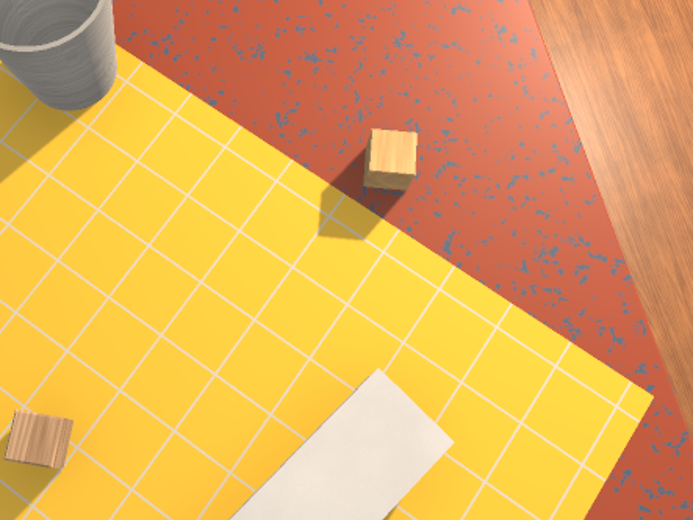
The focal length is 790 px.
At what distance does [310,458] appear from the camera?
0.424 metres

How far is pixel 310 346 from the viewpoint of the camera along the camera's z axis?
488mm

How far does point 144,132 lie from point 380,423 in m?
0.244

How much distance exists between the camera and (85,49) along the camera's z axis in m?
0.438

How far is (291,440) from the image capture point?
0.472 m

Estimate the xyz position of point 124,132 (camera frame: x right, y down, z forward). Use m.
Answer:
(-0.147, -0.085, 0.511)

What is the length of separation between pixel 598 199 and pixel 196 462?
305 mm

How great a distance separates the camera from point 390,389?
0.438 metres

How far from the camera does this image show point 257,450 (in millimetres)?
468

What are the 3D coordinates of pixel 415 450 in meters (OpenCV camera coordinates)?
(0.036, 0.102, 0.431)

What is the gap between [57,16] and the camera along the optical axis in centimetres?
50.7

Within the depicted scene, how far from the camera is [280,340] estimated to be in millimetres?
487

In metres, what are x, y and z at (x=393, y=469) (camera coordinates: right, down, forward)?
(0.024, 0.111, 0.428)

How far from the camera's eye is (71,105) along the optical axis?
50.2cm
